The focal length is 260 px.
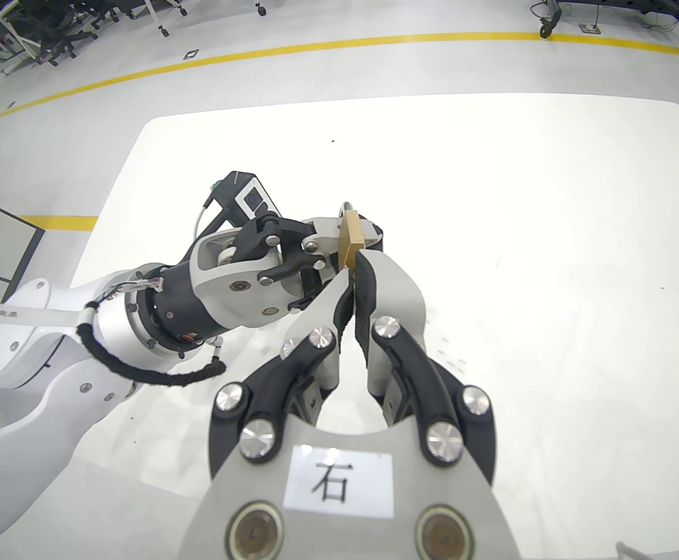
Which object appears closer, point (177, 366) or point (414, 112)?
point (177, 366)

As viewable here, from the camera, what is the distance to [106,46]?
2369 millimetres

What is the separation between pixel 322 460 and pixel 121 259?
0.491 m

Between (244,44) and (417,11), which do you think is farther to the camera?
(244,44)

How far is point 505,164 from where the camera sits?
1.105ft

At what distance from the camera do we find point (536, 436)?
235 millimetres

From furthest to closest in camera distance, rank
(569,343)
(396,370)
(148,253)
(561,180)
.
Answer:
(148,253), (561,180), (569,343), (396,370)

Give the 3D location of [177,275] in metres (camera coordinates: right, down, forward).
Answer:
(-0.106, 0.003, 0.161)

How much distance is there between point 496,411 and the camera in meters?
0.248

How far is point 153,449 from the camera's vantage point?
295 millimetres

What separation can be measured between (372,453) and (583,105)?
0.539 m

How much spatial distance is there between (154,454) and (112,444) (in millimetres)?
72

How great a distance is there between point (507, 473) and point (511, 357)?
10.9 cm

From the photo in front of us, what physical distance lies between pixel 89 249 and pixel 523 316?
0.659m

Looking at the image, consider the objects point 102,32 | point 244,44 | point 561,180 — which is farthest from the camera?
point 102,32

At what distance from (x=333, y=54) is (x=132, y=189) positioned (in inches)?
68.70

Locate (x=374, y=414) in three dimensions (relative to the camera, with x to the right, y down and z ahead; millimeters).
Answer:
(35, 153, 267)

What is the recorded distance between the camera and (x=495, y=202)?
321 millimetres

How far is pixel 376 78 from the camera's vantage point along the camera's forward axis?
1447 millimetres

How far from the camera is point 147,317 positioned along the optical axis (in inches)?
5.97

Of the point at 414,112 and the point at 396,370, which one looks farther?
the point at 414,112

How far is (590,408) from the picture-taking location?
0.770 ft

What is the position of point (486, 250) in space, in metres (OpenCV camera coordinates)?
(0.174, -0.024, 0.304)
